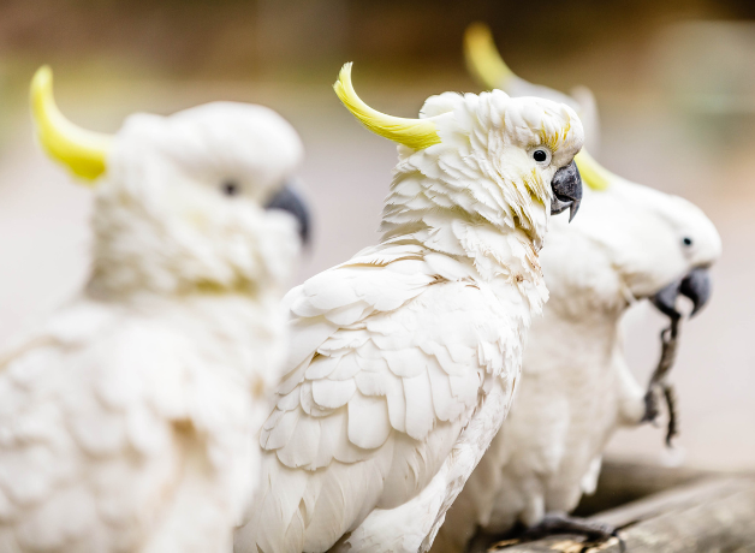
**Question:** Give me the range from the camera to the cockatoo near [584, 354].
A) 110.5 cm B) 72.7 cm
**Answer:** B) 72.7 cm

